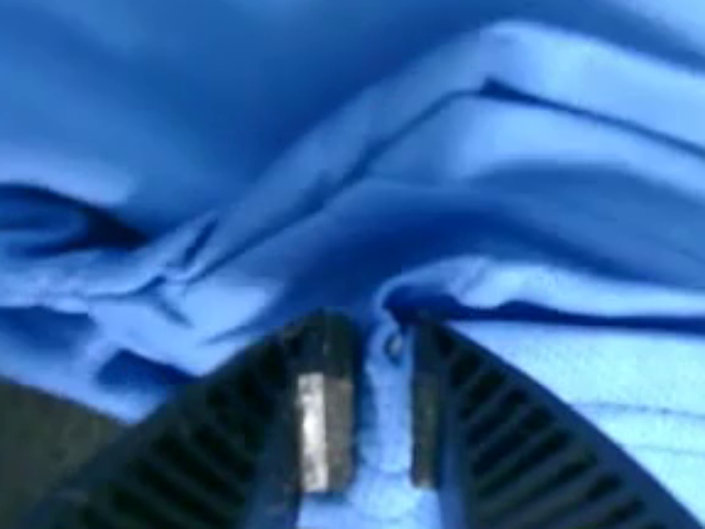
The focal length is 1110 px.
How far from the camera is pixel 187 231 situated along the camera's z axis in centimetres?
14.5

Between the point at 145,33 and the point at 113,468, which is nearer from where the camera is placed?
the point at 113,468

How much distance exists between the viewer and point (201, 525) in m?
0.10

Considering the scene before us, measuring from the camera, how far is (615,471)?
0.332ft

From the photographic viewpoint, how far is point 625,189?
5.55 inches

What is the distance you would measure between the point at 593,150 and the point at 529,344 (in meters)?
0.03

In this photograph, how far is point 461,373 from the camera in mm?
121

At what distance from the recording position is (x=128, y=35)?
0.14 metres

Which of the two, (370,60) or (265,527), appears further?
(370,60)

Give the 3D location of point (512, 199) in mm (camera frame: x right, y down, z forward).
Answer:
(20, -8, 140)

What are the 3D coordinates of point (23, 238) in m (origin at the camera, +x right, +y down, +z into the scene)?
(-0.043, -0.003, 0.148)

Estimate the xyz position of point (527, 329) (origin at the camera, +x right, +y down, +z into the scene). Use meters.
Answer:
(0.023, 0.008, 0.144)

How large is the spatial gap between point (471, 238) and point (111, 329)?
50 mm

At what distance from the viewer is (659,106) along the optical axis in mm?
137

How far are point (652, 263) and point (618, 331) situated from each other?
10 mm

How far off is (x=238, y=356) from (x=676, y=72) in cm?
6.4

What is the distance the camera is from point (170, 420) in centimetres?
10.9

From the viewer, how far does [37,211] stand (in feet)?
0.49

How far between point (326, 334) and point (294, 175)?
24 mm

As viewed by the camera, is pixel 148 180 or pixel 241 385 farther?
pixel 148 180
